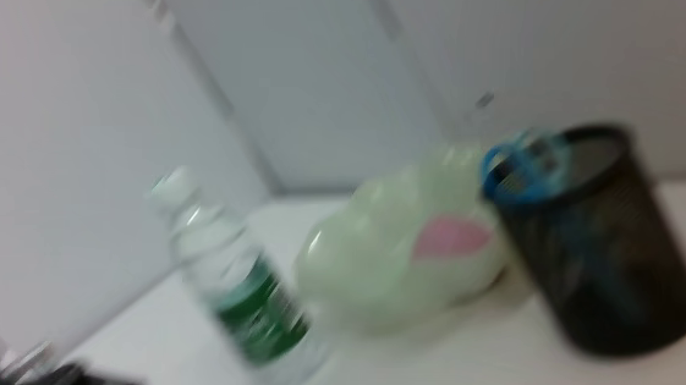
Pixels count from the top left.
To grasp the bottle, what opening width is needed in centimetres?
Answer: ~5.8 centimetres.
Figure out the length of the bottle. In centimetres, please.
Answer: ~17.8 centimetres.
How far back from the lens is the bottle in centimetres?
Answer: ~51.2 centimetres.
